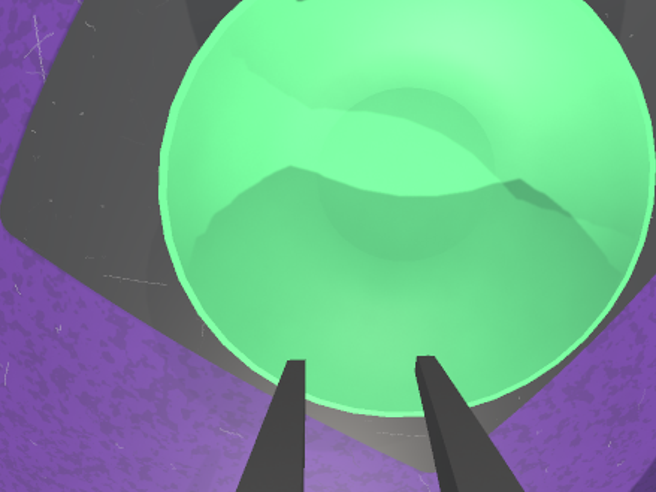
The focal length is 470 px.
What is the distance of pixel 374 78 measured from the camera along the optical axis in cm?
17.8

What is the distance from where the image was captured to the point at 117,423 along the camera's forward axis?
26.7 centimetres

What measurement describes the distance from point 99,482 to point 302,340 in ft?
0.769

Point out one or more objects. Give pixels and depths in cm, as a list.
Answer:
- bowl [407, 172]: 19.4 cm

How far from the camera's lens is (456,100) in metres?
0.181

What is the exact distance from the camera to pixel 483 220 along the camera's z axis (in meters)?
0.202

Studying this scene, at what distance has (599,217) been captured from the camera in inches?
6.75

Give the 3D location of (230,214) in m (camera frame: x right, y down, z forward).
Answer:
(-0.038, -0.012, 0.182)

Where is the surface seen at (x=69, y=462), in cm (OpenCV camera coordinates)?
(-19.3, 16.0, 28.9)

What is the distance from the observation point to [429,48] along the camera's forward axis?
0.168 meters

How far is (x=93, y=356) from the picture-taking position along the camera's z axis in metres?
0.245

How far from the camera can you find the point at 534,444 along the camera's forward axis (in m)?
0.271
